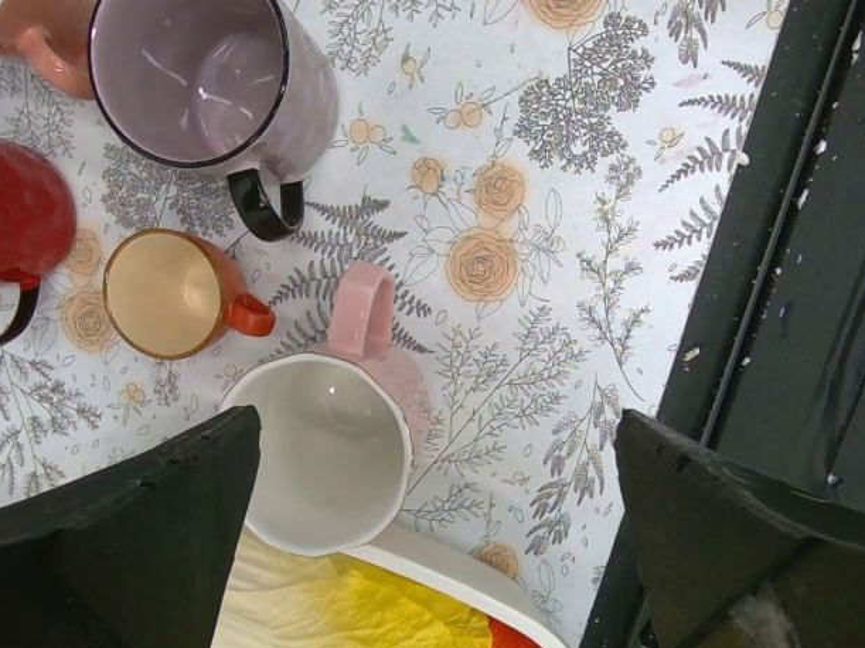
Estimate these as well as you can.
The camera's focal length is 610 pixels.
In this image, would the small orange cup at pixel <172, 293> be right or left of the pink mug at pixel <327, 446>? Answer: left
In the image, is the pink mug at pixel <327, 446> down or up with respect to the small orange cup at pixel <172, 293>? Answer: down
